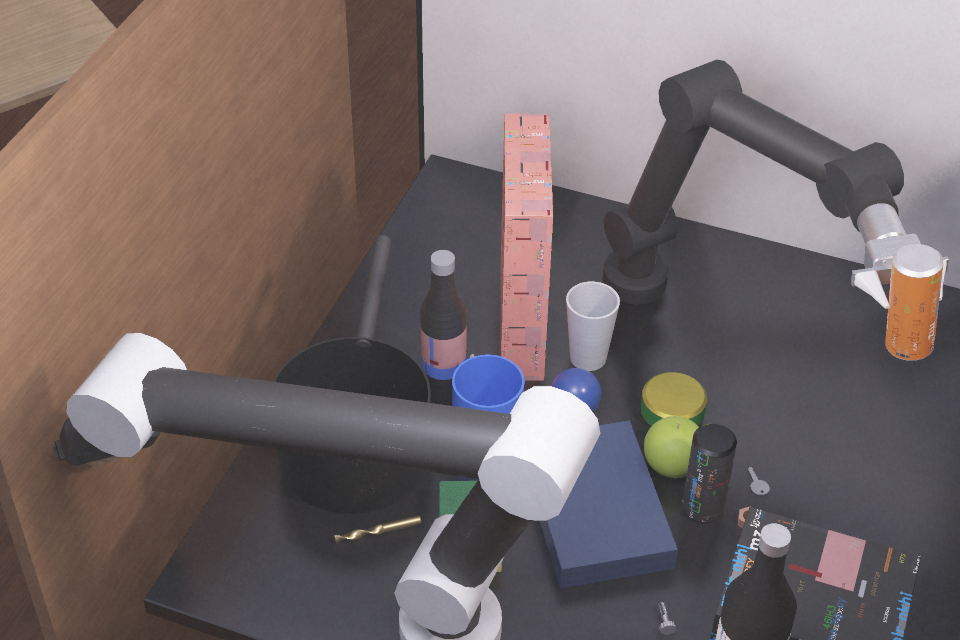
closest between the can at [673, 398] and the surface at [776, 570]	the surface at [776, 570]
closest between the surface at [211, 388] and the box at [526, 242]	the surface at [211, 388]
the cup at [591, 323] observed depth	210 cm
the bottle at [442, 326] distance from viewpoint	204 cm
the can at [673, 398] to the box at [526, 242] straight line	30 cm
